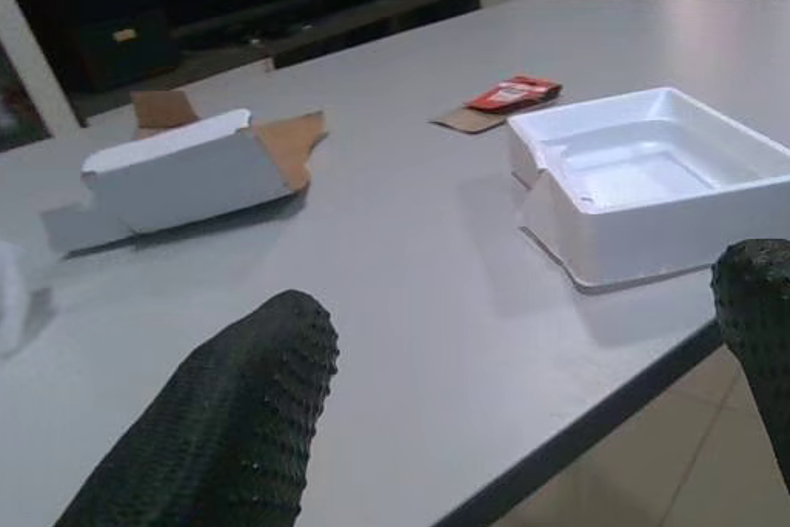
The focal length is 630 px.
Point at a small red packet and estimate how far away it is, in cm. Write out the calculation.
Pixel: (521, 93)
Opposite edges: (468, 107), (555, 82)
Apparent span = sqrt((555 - 468)^2 + (107 - 82)^2) = 91 px
Physical span ≈ 7.8 cm
Depth = focal length * physical span / apparent span = 630 * 7.8 / 91 = 54.0 cm
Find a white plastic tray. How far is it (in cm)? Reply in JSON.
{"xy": [647, 182], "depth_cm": 36.7}
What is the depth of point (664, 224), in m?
0.269
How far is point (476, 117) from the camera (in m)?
0.511
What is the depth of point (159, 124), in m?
0.532
